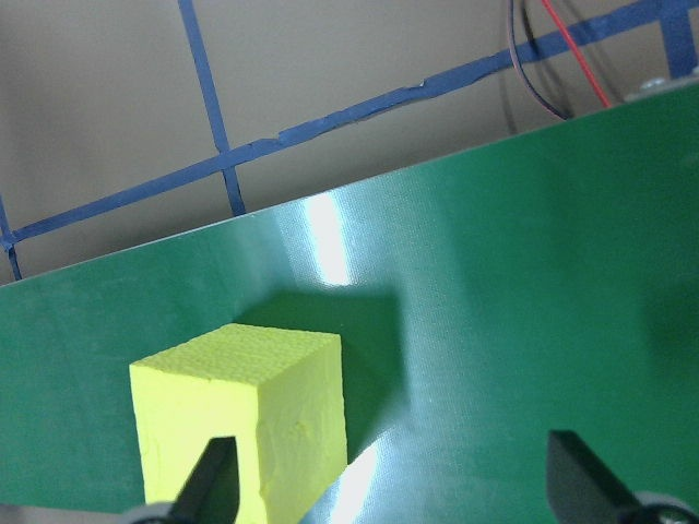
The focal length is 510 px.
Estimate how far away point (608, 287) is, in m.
0.17
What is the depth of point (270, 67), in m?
0.29
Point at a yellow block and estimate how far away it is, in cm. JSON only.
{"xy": [241, 419], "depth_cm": 18.0}
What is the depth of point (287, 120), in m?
0.30
